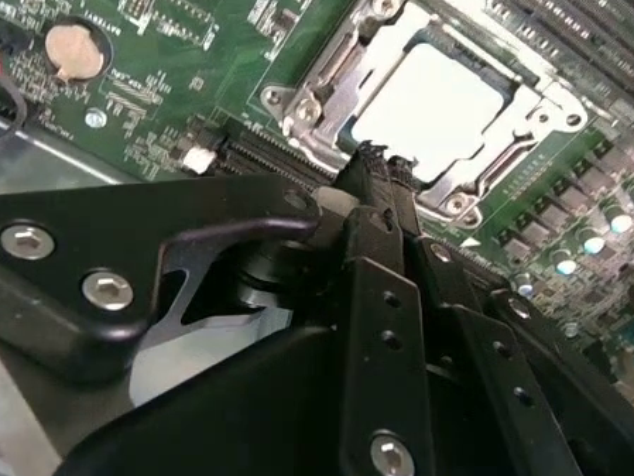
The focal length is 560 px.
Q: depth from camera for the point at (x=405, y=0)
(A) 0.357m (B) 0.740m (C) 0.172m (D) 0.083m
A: (C) 0.172m
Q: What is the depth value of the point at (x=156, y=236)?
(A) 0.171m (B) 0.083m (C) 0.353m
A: (B) 0.083m
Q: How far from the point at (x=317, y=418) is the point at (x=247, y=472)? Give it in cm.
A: 1.3cm
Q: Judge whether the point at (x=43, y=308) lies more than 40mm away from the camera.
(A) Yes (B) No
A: (A) Yes
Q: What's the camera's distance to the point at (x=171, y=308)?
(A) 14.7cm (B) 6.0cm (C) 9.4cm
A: (C) 9.4cm
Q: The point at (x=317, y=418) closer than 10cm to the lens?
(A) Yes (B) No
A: (A) Yes
